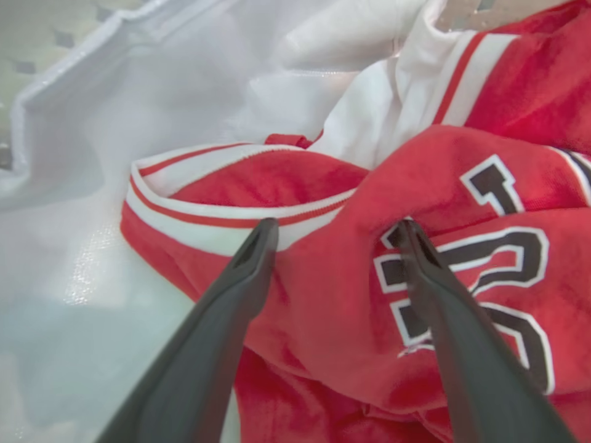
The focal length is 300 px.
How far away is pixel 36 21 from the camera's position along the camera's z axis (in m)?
0.196

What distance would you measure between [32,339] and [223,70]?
0.160m

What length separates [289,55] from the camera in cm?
16.9

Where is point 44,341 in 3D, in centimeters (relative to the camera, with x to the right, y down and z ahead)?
(-11.9, 5.7, 14.8)

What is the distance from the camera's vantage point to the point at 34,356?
14.4 cm

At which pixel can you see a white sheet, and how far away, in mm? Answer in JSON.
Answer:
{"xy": [59, 277], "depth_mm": 152}

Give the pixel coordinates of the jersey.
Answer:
(508, 154)

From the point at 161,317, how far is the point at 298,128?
0.128 m

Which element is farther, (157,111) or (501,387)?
(157,111)

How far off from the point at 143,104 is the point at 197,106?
0.026m

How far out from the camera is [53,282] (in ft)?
0.495

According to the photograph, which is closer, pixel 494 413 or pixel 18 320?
pixel 494 413

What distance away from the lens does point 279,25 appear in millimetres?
158

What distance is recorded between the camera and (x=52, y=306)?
0.150 m

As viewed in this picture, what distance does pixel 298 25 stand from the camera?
159 millimetres

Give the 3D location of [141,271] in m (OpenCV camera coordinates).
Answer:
(-0.079, 0.026, 0.163)

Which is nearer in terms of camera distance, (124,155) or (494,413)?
(494,413)

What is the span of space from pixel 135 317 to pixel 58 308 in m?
0.034

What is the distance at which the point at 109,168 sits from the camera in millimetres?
155
